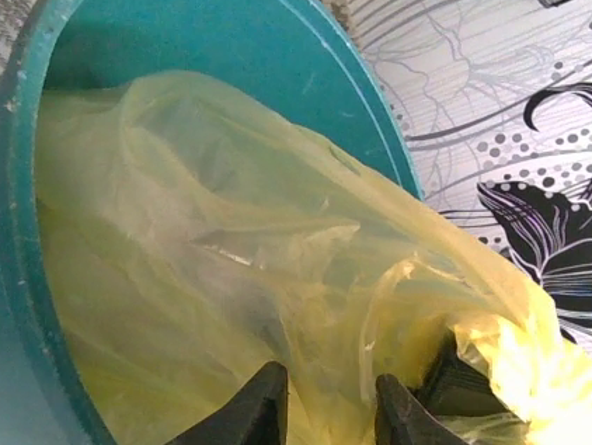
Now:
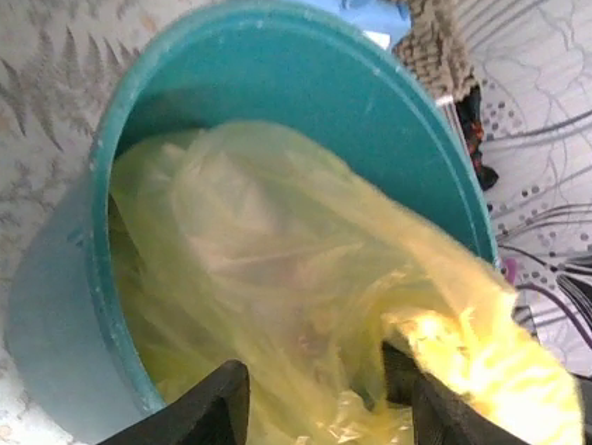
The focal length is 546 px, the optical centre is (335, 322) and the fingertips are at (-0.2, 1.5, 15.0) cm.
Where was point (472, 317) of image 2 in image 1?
[536, 326]
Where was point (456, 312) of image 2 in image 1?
[520, 319]
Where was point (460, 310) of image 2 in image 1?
[524, 317]
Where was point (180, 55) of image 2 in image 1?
out of view
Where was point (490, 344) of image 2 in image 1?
[552, 356]
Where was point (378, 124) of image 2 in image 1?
[317, 102]
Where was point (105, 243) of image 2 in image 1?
[31, 218]
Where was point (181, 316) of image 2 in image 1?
[119, 319]
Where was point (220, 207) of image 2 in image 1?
[183, 166]
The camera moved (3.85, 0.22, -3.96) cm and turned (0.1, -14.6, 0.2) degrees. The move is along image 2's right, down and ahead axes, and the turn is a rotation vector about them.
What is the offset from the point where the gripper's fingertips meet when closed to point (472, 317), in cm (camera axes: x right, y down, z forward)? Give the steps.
In image 1: (536, 326)
Lens distortion: small
Corrected for the turn = (536, 326) rotated by (-0.1, 14.6, -0.2) degrees = (715, 327)
Parallax in x = 715 - 472 = 243 px
Pixels from centre = 715 - 335 = 380 px
Depth = (focal length × move right - pixels from centre × move ahead) / parallax = (546 × 3.85 - 380 × (-3.96)) / 243 = (2102.1 - (-1504.8)) / 243 = 3606.9 / 243 = 14.8 cm
Right of the camera = (x - centre x) × depth / focal length = (472 - 335) × 14.8 / 546 = 3.7 cm
Down from the camera = (y - centre y) × depth / focal length = (317 - 322) × 14.8 / 546 = -0.1 cm
Offset = (right, down, depth) - fingertips = (3.7, -0.1, 14.8) - (-0.2, 1.5, 15.0) = (3.9, -1.6, -0.2) cm
Between the fingers? maybe
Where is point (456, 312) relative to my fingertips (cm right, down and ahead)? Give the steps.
In image 1: (520, 319)
Lens distortion: small
Corrected for the turn = (520, 319) rotated by (-0.1, 14.6, -0.2) degrees = (694, 319)
Parallax in x = 694 - 456 = 238 px
Pixels from centre = 694 - 335 = 359 px
Depth = (focal length × move right - pixels from centre × move ahead) / parallax = (546 × 3.85 - 359 × (-3.96)) / 238 = (2102.1 - (-1421.64)) / 238 = 3523.74 / 238 = 14.8 cm
Right of the camera = (x - centre x) × depth / focal length = (456 - 335) × 14.8 / 546 = 3.3 cm
Down from the camera = (y - centre y) × depth / focal length = (312 - 322) × 14.8 / 546 = -0.3 cm
Offset = (right, down, depth) - fingertips = (3.3, -0.3, 14.8) - (-0.2, 1.5, 15.0) = (3.5, -1.8, -0.2) cm
Between the fingers? maybe
